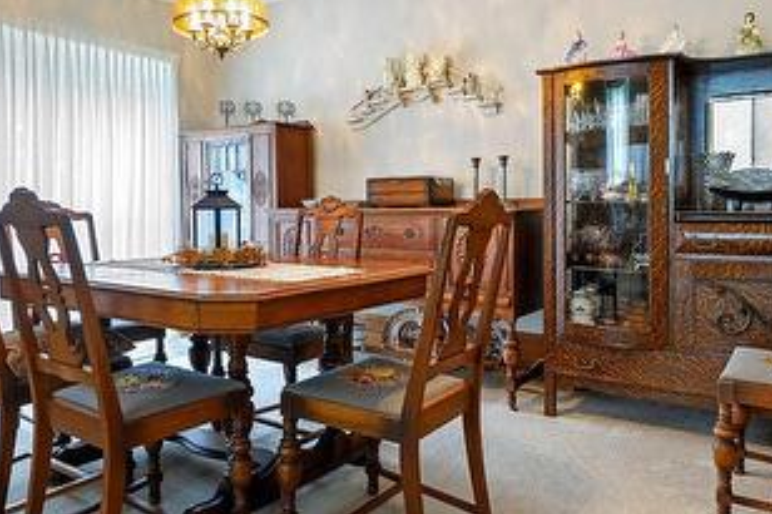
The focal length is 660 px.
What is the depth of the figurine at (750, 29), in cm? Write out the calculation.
Edge pixels: (746, 11), (752, 52)
Real size ≈ 20.3 cm
Apparent size = √((752 − 746)² + (52 − 11)²) = 41 px
Depth = focal length × real size ÷ apparent size = 660 × 20.3 ÷ 41 = 326.8 cm
